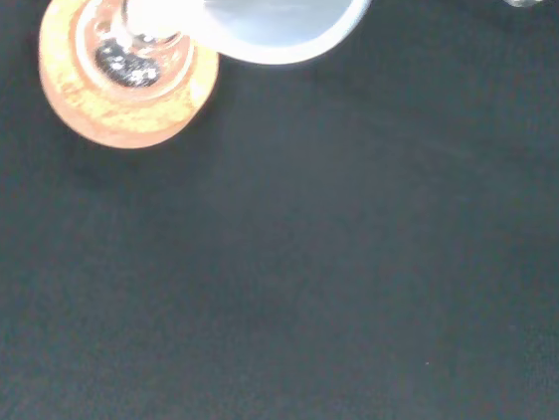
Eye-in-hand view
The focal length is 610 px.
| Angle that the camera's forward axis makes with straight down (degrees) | 23° |
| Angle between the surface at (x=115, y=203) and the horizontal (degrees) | 0° |
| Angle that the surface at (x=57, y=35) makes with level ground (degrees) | 18° |
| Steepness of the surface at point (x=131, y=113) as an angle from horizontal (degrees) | 19° |
